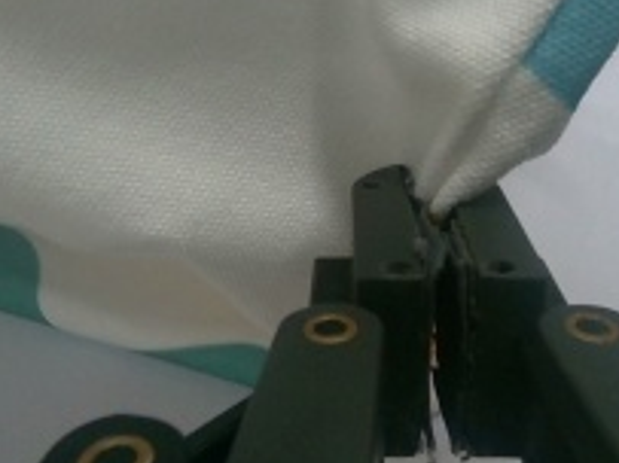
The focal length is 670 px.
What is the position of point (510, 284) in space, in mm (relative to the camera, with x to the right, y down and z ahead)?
(24, 6, 77)

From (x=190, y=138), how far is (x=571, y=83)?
2.86 inches

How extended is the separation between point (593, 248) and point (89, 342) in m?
0.181

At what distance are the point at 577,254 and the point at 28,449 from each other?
19.3 centimetres

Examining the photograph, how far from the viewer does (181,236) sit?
13.5 centimetres

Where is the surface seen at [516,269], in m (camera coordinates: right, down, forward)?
(0.025, 0.005, 0.079)

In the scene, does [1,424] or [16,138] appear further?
[1,424]

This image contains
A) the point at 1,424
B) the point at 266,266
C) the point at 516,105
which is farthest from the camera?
the point at 1,424

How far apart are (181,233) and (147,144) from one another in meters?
0.021

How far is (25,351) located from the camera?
0.771ft

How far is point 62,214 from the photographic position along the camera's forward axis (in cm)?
14.7

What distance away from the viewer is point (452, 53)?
8.7 cm

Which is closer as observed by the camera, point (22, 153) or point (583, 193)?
point (22, 153)

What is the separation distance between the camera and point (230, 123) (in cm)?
12.6

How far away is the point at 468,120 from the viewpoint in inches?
3.58

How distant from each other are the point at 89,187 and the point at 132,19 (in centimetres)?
4.2

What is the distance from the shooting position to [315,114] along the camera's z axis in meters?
0.121

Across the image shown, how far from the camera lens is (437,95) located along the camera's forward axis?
0.093 m

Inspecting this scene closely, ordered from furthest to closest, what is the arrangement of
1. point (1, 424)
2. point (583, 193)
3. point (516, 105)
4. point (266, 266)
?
point (583, 193), point (1, 424), point (266, 266), point (516, 105)

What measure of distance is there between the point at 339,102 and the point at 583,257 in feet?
0.511

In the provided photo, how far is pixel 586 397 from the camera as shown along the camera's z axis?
6.0 centimetres

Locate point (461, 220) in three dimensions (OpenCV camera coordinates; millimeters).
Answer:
(22, -2, 92)

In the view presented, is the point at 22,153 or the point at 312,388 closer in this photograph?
the point at 312,388
